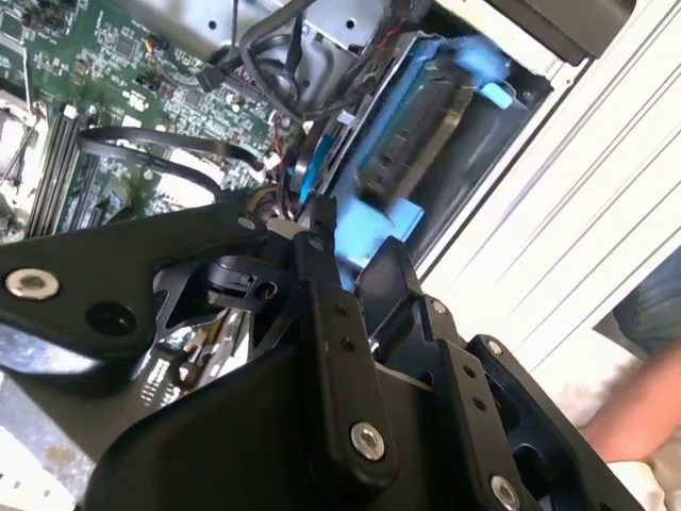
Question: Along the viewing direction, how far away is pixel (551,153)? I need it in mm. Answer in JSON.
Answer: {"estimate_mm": 378}

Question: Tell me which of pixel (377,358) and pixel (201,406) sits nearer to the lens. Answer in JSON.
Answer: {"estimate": "pixel (201,406)"}

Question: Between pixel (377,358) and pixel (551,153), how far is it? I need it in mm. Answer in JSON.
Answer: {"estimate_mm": 335}

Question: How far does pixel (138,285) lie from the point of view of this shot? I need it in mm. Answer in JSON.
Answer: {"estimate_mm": 72}

